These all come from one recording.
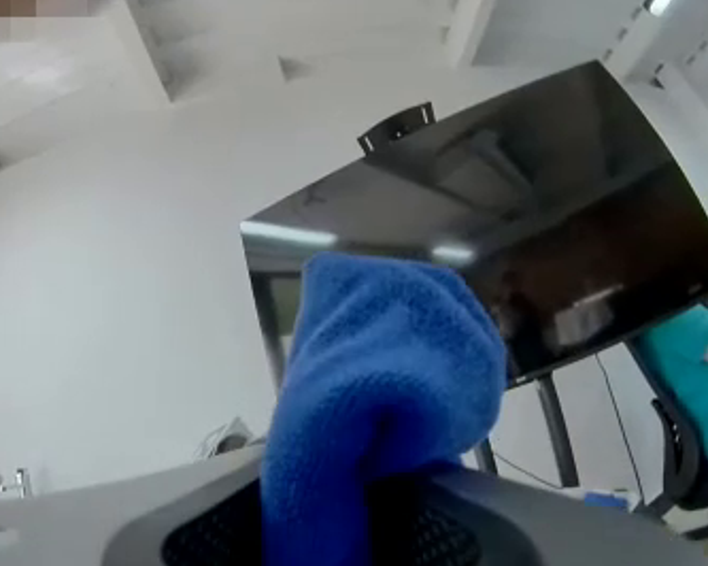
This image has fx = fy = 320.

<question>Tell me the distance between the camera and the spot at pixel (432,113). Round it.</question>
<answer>Roughly 92 cm.</answer>
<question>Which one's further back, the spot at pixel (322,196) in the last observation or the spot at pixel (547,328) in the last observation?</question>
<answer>The spot at pixel (322,196) in the last observation.</answer>
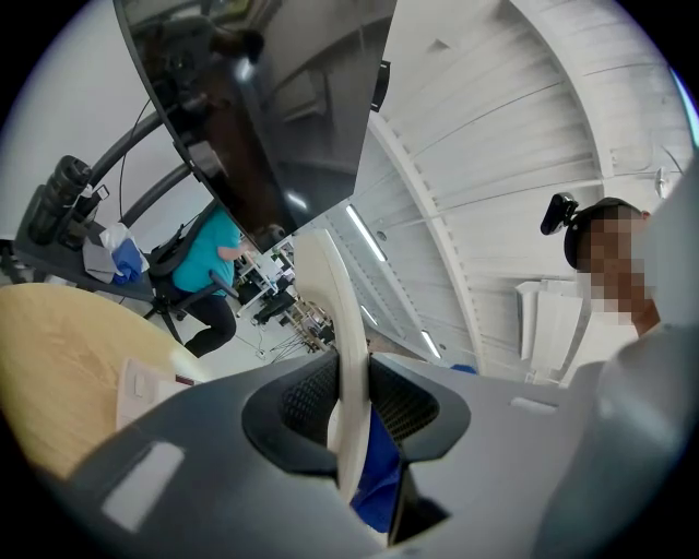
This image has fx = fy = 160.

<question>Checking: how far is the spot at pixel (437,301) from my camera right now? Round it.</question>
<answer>Roughly 309 cm.</answer>
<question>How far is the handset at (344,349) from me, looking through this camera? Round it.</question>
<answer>Roughly 10 cm.</answer>
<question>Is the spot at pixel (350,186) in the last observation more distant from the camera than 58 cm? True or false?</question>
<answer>True.</answer>
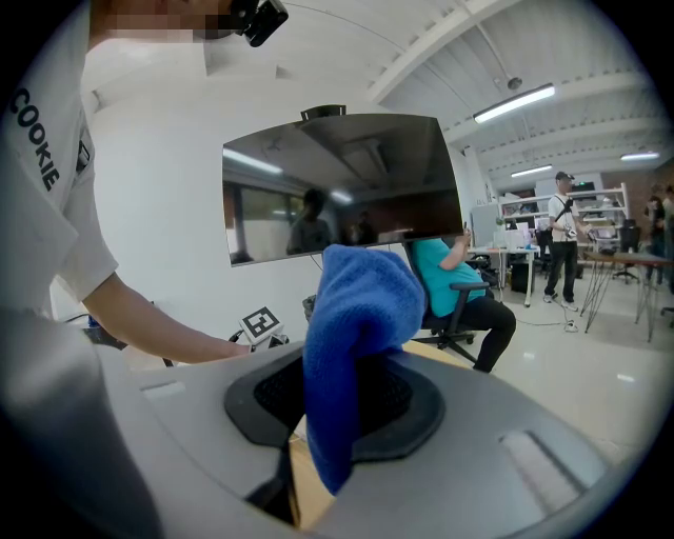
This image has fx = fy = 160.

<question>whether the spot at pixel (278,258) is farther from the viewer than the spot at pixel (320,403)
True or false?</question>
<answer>True.</answer>
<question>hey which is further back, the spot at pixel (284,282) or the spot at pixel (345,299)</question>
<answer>The spot at pixel (284,282).</answer>
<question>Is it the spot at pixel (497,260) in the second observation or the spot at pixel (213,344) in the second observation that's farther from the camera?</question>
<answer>The spot at pixel (497,260) in the second observation.</answer>
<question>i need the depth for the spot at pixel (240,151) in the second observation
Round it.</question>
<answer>Roughly 36 cm.</answer>
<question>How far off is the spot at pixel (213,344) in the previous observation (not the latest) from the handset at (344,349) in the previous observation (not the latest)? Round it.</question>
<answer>Roughly 127 cm.</answer>
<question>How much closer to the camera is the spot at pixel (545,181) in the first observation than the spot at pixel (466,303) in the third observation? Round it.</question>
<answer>11 cm.</answer>
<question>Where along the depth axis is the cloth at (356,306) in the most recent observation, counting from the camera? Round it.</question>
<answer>Roughly 7 cm.</answer>
